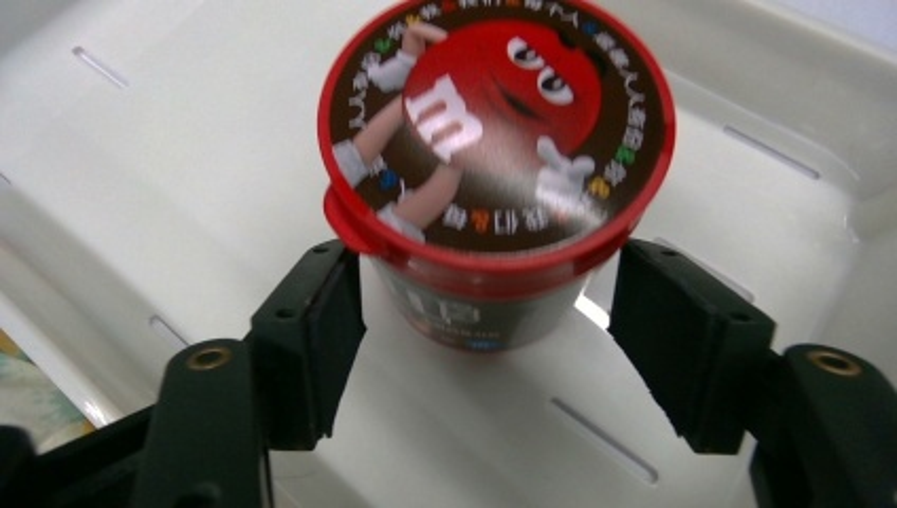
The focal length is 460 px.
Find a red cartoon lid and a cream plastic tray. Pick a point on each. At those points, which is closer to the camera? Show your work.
Red cartoon lid: at (496, 121), depth ≈ 8.8 cm
Cream plastic tray: at (163, 180), depth ≈ 16.5 cm
Compare the depths: 8.8 < 16.5
Closer to the camera: red cartoon lid
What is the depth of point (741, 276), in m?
0.14
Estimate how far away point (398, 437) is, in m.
0.13
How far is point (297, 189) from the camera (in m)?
0.16
